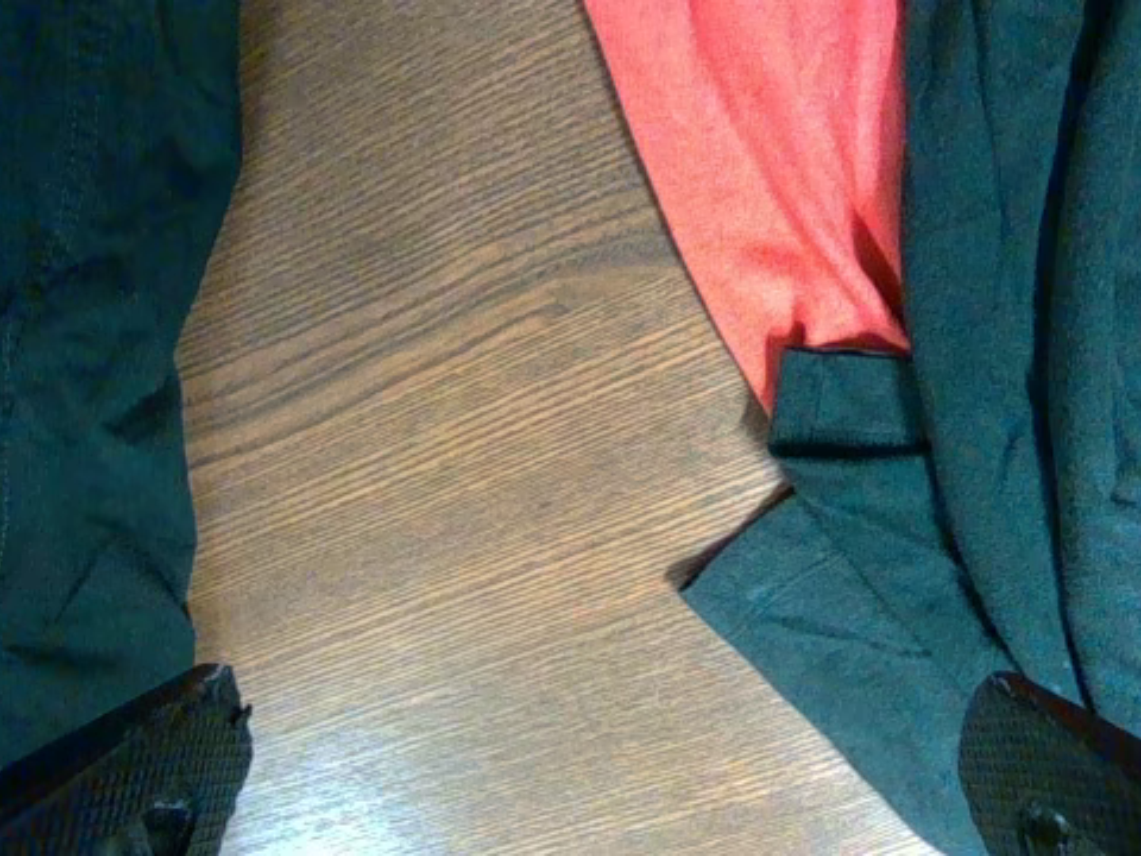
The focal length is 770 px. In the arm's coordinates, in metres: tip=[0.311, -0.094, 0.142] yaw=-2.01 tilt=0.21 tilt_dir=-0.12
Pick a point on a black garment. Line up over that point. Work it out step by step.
Black garment: at (1137, 224)
Where the gripper would land: (639, 427)
Error right in the picture ≈ 0.138 m
Error up in the picture ≈ 0.063 m
Picture right, in the arm's axes = (cos(yaw), sin(yaw)) = (cos(-2.01), sin(-2.01)) = (-0.425, -0.905)
Picture up, in the arm's axes = (-sin(yaw), cos(yaw)) = (0.905, -0.425)
Move = error right × picture right + error up × picture up = 0.138 × (-0.425, -0.905) + 0.063 × (0.905, -0.425) = (-0.002, -0.152) m
New position = tip + move = (0.311, -0.094) + (-0.002, -0.152) = (0.309, -0.246) m
Length of the move = √((-0.002)² + (-0.152)²) = 0.152 m
Lined up before the move (within 0.02 m)? 0.152 ≥ 0.02, so no
